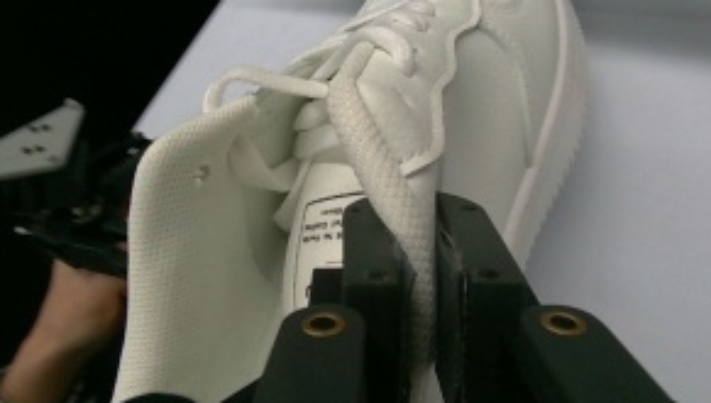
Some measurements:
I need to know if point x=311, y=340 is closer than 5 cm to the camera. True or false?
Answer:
false
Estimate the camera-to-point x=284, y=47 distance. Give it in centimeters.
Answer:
43.6 cm
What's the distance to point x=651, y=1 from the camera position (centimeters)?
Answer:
24.3 cm
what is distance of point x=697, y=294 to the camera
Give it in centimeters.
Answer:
18.1 cm
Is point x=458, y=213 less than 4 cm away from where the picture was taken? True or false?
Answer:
false
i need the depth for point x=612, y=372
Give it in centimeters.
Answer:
5.9 cm
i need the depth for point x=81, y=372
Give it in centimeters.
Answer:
42.9 cm
